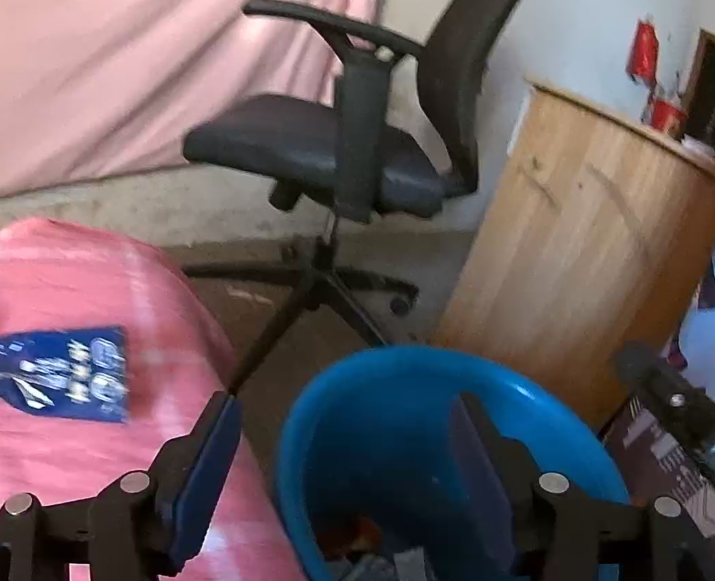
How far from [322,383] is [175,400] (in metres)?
0.116

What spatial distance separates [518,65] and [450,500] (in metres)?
1.609

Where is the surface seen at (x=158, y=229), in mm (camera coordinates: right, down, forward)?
(-577, -179, 1114)

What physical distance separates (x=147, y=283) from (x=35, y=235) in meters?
0.096

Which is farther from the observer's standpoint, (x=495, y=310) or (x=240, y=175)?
(x=240, y=175)

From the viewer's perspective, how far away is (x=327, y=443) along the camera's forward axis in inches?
11.17

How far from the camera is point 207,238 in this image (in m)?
1.223

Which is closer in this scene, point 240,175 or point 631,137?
point 631,137

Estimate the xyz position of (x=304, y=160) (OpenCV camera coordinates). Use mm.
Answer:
(-72, -180, 557)

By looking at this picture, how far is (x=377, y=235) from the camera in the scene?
1.540 m

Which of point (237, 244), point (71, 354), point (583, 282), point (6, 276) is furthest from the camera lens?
point (237, 244)

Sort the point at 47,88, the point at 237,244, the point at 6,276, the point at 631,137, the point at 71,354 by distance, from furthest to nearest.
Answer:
the point at 237,244, the point at 47,88, the point at 631,137, the point at 6,276, the point at 71,354

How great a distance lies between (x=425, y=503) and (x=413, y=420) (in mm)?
128

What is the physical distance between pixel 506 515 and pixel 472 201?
169.2 cm

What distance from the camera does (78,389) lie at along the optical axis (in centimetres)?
14.9

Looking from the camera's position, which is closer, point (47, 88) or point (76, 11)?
point (76, 11)

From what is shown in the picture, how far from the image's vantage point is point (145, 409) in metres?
0.167

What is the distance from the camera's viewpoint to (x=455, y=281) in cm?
141.4

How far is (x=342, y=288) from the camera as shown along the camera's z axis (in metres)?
0.880

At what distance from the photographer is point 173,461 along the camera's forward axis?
0.074m

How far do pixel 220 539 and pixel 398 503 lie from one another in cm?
32.4

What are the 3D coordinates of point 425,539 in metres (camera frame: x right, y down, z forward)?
(0.080, 0.282, 0.413)

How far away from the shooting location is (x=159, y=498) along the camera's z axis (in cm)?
6.4
